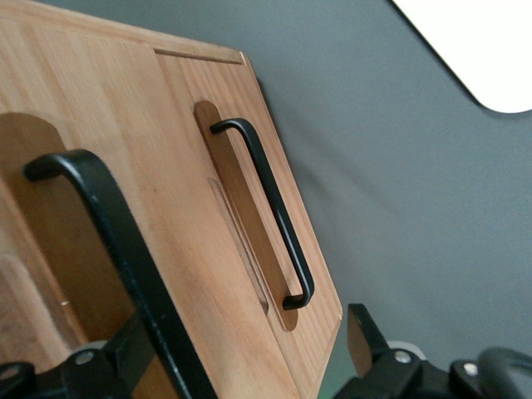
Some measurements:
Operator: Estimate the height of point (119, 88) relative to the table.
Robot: 22.7 centimeters
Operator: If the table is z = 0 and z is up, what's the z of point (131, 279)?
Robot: 29.4 centimeters
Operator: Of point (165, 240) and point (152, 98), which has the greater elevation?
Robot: point (165, 240)
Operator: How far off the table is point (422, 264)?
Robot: 0.0 centimeters
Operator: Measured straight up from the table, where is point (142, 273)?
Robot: 29.0 centimeters
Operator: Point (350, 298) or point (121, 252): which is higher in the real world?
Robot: point (121, 252)
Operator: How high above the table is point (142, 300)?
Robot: 29.4 centimeters
